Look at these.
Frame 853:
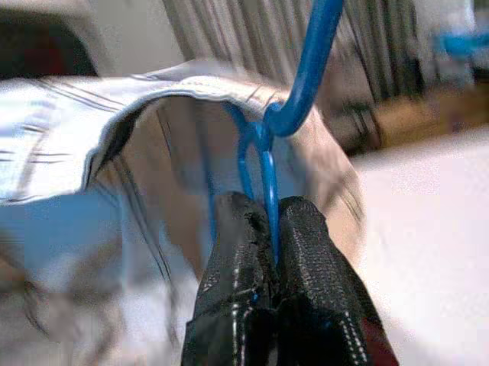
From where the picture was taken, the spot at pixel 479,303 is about 29.7 centimetres away.
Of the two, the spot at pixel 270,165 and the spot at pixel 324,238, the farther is the spot at pixel 270,165.
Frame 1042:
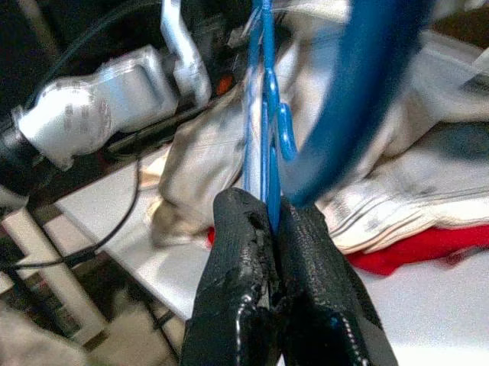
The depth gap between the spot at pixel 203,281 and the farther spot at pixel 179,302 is 25.8 centimetres.
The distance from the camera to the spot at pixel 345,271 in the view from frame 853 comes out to 6.5 centimetres.
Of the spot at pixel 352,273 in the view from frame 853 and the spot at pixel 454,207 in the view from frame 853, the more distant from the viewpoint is the spot at pixel 454,207 in the view from frame 853.
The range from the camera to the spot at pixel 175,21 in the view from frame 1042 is 25.8 centimetres.
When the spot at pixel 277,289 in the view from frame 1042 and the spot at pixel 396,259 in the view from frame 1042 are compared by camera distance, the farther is the spot at pixel 396,259 in the view from frame 1042.
